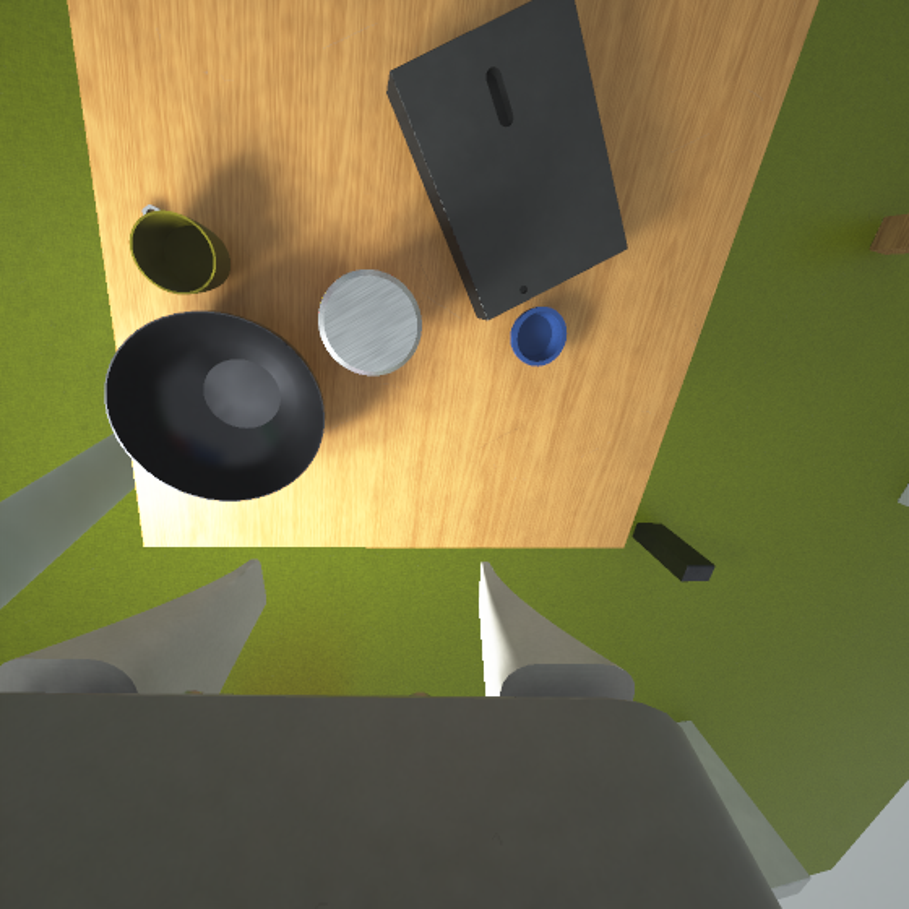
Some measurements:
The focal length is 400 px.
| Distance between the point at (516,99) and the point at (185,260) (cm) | 29.9cm |
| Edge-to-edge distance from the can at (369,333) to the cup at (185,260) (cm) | 8.1cm |
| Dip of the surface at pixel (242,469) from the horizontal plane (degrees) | 54° |
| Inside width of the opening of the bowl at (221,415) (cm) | 15.8cm |
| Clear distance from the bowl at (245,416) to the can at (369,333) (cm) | 2.6cm |
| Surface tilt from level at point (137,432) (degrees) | 76° |
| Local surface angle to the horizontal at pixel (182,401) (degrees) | 36° |
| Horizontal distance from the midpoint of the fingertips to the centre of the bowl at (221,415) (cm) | 11.6cm |
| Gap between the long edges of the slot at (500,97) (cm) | 1.3cm |
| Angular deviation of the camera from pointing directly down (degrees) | 26° |
